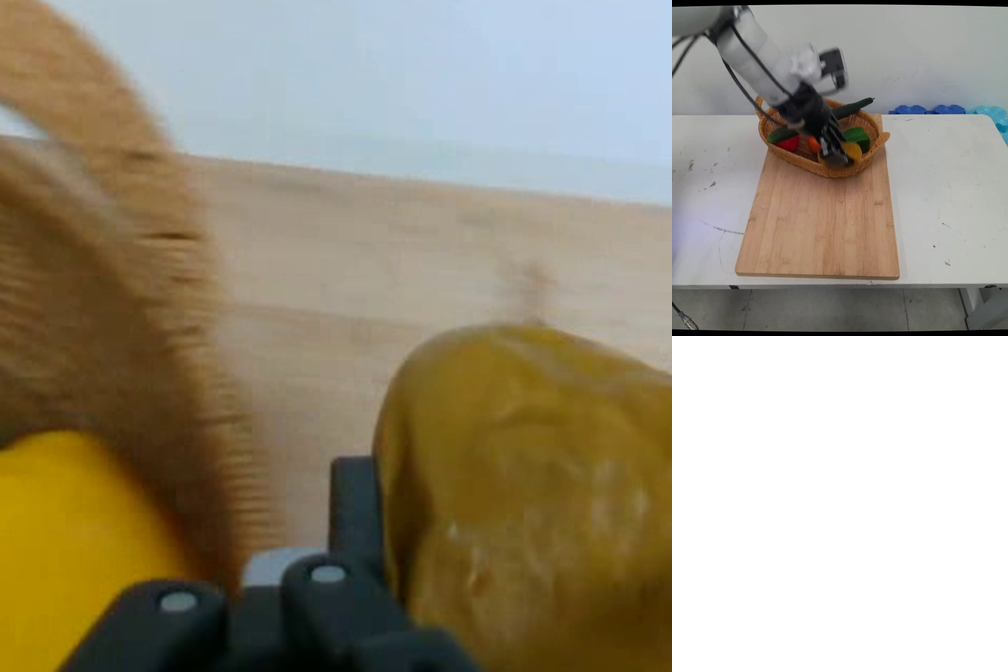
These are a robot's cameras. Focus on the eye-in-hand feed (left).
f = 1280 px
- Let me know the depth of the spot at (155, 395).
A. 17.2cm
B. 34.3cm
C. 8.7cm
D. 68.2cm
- B.
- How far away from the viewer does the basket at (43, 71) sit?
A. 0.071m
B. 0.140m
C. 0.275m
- C.
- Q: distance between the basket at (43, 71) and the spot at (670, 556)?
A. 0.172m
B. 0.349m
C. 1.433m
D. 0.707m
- A.
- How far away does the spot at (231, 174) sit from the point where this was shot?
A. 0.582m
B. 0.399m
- B.
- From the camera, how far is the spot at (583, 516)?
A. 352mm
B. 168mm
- B.
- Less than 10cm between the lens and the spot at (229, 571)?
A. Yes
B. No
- B.
